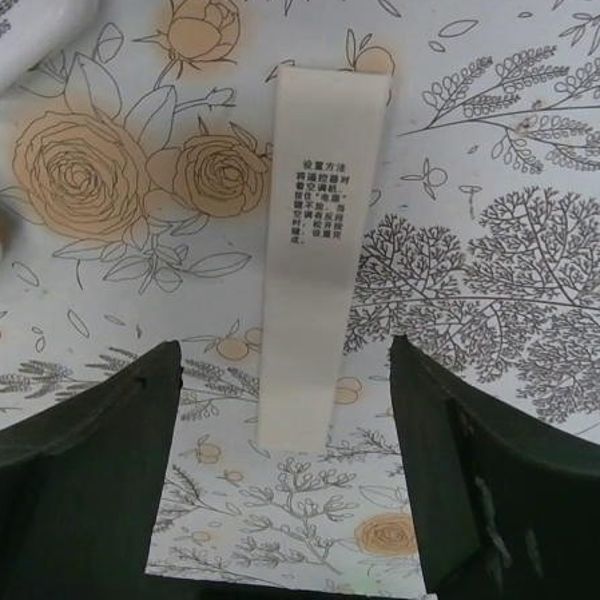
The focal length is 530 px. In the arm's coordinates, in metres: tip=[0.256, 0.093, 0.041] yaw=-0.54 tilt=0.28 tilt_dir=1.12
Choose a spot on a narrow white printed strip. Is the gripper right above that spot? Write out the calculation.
Narrow white printed strip: at (316, 226)
Spot straight below the gripper: (289, 289)
Error right in the picture ≈ 0.008 m
Error up in the picture ≈ 0.023 m
Picture right, in the arm's axes = (cos(yaw), sin(yaw)) = (cos(-0.54), sin(-0.54)) = (0.858, -0.514)
Picture up, in the arm's axes = (-sin(yaw), cos(yaw)) = (0.514, 0.858)
Move = error right * picture right + error up * picture up = 0.008 * (0.858, -0.514) + 0.023 * (0.514, 0.858) = (0.019, 0.016) m
Goal = tip + move = (0.256, 0.093) + (0.019, 0.016) = (0.275, 0.109) m
Distance to move = sqrt(0.019^2 + 0.016^2) = 0.025 m
Lined up (within 0.02 m)? 0.025 >= 0.02, so no
